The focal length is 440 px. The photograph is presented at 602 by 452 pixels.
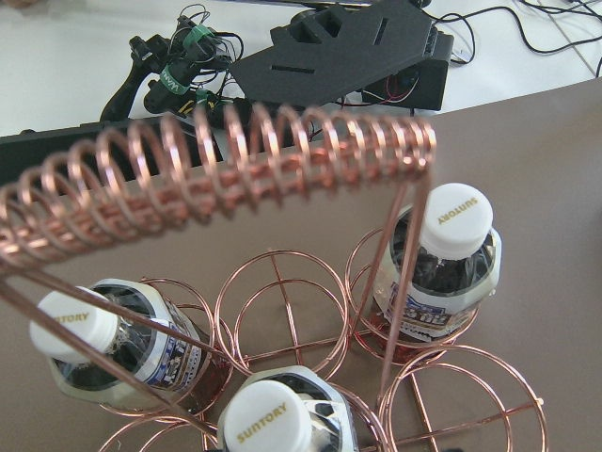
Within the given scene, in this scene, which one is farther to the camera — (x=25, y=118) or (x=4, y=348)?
(x=25, y=118)

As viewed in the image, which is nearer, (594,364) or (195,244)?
(594,364)

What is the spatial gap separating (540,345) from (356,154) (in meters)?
0.364

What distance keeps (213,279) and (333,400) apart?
0.814ft

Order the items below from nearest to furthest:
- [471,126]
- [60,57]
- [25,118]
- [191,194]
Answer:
[191,194] < [471,126] < [25,118] < [60,57]

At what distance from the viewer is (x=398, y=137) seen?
0.082m

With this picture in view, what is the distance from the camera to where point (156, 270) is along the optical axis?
42.9 centimetres

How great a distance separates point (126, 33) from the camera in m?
0.783

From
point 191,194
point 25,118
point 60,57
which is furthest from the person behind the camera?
point 60,57

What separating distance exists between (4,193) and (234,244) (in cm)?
35.8

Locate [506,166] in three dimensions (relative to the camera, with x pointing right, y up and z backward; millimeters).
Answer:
(213, 65, -454)

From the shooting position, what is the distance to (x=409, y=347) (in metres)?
0.271

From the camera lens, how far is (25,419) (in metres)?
0.372

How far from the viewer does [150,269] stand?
430 mm

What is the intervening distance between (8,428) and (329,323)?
0.288 metres

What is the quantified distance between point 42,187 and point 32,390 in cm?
38.9

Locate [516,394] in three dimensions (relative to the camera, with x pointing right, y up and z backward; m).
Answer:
(0.174, -0.134, -0.353)

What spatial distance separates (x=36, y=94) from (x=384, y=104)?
0.571 metres

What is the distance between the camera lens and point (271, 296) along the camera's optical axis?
411 mm

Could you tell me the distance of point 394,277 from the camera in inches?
9.01

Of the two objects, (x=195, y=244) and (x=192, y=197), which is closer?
(x=192, y=197)

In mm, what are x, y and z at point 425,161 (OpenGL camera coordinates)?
(23, 13, -83)

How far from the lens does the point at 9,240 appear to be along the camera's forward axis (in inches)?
3.10
